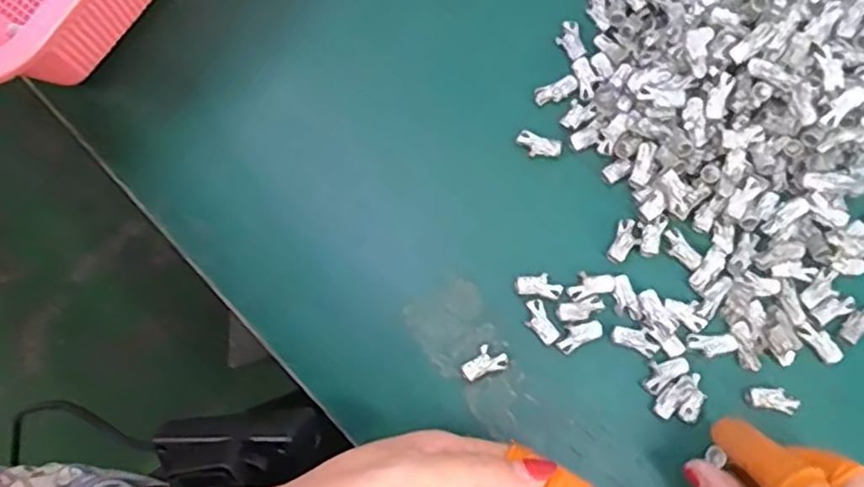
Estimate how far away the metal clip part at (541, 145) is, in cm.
34.6
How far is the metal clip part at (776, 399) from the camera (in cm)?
31.8
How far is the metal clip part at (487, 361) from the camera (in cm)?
32.6
